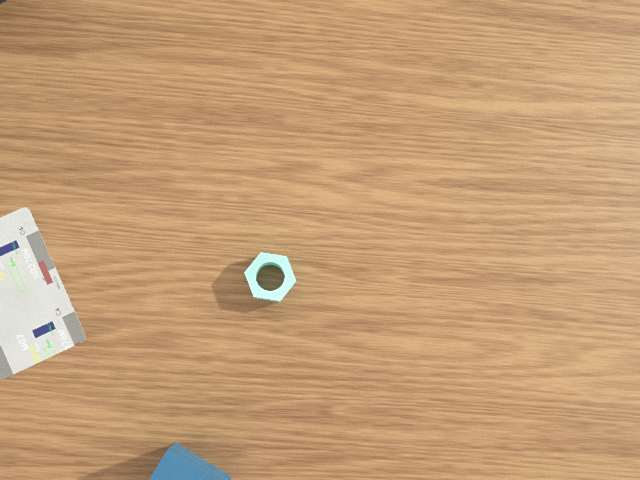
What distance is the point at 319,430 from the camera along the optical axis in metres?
0.470

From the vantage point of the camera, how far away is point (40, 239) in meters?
0.476

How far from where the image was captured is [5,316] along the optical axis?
1.538 ft

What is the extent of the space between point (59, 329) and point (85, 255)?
45 mm

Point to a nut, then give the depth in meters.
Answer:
(275, 261), 0.469 meters

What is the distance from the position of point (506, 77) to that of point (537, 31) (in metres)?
0.036

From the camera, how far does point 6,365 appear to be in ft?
1.526

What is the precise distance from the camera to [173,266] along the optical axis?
0.479 metres

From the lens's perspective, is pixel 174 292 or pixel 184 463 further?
pixel 174 292

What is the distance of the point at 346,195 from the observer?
49.0 centimetres

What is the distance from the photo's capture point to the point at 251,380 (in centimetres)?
47.2

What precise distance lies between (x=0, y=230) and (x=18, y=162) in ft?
0.136

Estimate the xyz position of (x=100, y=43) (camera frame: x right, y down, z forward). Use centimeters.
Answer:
(-13.2, -11.8, 49.5)

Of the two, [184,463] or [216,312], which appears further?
[216,312]

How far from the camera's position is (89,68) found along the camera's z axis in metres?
0.493

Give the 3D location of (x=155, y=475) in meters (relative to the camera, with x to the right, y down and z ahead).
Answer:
(-0.085, 0.122, 0.427)

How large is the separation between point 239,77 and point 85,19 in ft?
0.326
